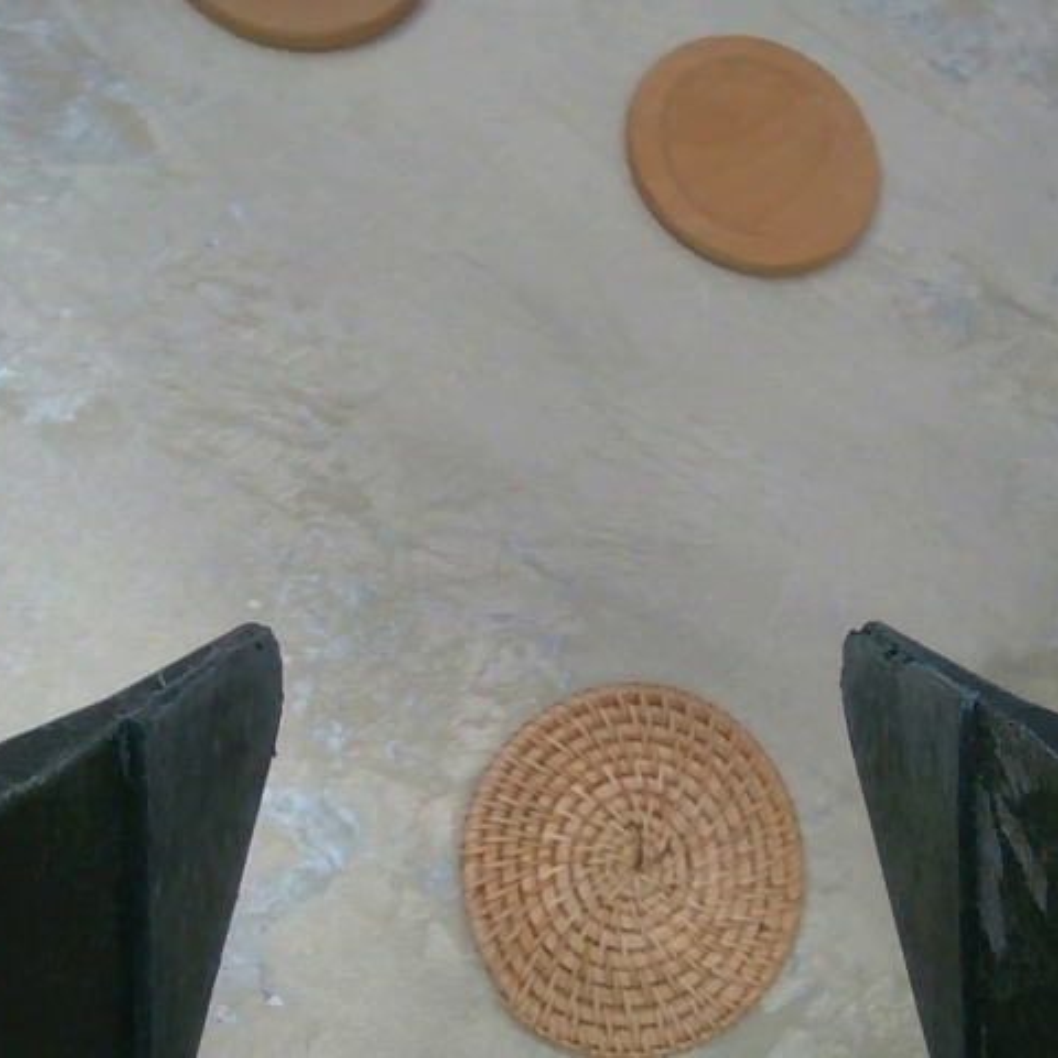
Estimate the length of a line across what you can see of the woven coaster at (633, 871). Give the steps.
Actual span ≈ 9.6 cm
Edge pixels: (463, 882), (801, 858)
Span in pixels = √((801 - 463)² + (882 - 858)²) = 339 px
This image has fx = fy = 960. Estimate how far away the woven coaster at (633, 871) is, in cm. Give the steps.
Depth = focal length × actual span / span in pixels = 960 × 9.6 / 339 = 27.2 cm
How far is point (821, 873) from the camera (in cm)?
27.8
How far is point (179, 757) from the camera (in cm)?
11.0
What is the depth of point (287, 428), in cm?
27.6
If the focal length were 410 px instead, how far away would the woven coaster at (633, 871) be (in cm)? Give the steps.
Depth = focal length × actual span / span in pixels = 410 × 9.6 / 339 = 11.6 cm
